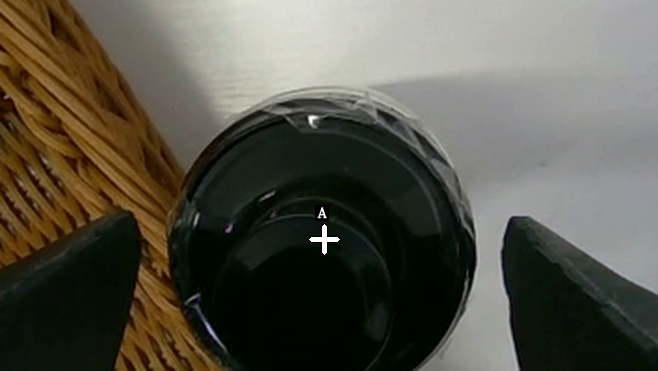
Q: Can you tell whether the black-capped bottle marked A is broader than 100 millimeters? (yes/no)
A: no
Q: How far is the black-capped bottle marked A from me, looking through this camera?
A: 102 millimeters
